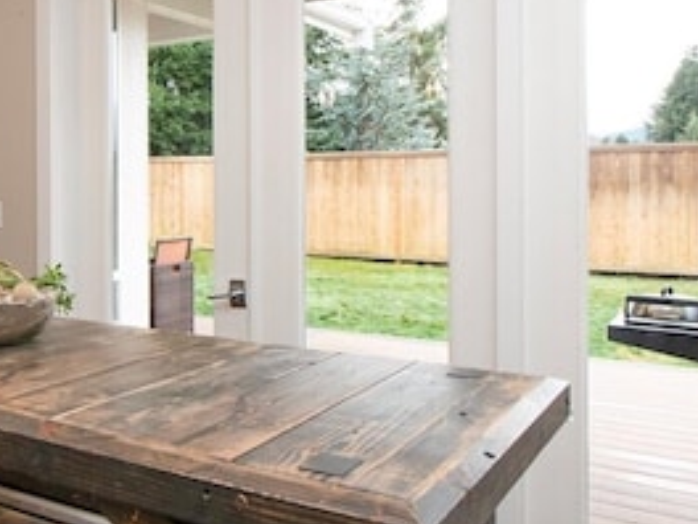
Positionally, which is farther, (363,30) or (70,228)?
(70,228)

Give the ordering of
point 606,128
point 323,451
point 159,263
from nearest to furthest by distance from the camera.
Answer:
point 323,451 → point 606,128 → point 159,263

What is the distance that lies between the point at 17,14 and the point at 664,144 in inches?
95.0

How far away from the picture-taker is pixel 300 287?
2598 mm

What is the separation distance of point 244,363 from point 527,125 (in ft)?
3.75

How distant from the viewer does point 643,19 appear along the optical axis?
2.17 meters

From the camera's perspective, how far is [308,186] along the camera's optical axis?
2.56 meters

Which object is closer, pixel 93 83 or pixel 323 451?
pixel 323 451

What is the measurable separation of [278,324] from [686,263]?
121 centimetres

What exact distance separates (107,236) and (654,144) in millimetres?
1935

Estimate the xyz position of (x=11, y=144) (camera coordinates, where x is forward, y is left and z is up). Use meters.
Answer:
(3.06, 1.39, 0.48)

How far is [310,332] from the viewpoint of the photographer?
262 centimetres

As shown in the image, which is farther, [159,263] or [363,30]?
[159,263]

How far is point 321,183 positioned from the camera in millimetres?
2548

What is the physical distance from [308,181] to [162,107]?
0.71m

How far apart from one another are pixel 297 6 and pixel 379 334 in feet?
3.57

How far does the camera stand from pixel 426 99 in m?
2.41

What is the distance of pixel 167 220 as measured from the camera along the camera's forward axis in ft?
9.42

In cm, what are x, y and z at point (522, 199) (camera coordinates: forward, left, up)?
(226, -47, 18)

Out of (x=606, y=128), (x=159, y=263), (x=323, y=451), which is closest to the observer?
(x=323, y=451)

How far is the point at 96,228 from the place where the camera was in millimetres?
2999

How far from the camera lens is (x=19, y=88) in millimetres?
3012

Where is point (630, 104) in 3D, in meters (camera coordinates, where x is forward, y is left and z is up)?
(2.19, -0.74, 0.43)
